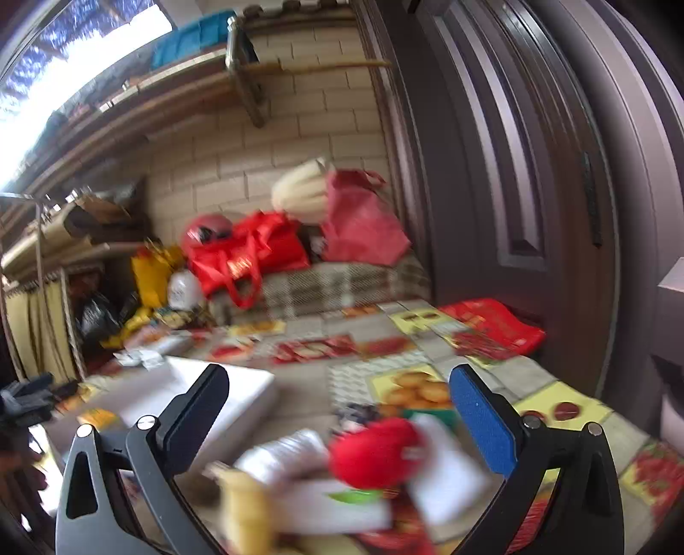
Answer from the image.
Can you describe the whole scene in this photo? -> A cluttered table with a colourful patterned covering holds a white tray and several loose items, with two gripper fingers in the foreground. Behind it are bright bags, a pale wall with a high shelf, and a dark panelled door on the right.
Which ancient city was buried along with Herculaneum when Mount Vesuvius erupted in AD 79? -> Pompeii was buried along with Herculaneum in that eruption.
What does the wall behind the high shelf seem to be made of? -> Brick or brick-look tiles
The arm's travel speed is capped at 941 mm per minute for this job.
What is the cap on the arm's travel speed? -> 941 mm per minute
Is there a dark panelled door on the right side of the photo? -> Yes, a dark panelled door is on the right.
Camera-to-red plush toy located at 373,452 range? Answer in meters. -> approximately 0.143 m
